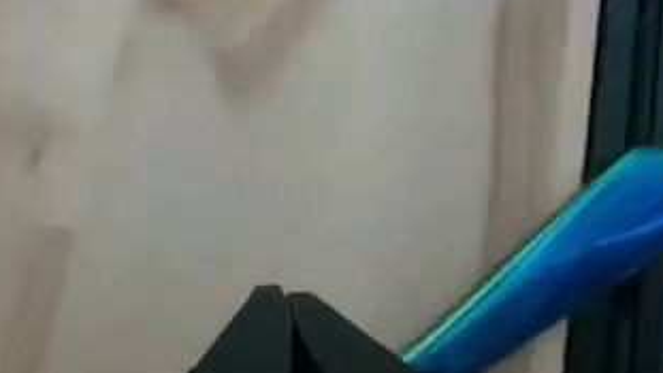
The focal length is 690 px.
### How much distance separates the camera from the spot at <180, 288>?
The distance from the camera to the spot at <180, 288> is 13.7 cm.

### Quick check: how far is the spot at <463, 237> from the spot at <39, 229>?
A straight line from the spot at <463, 237> to the spot at <39, 229> would be 9.1 cm long.

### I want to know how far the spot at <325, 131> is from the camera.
From where the picture was taken, the spot at <325, 131> is about 15.2 cm away.

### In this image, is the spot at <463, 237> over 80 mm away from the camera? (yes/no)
yes

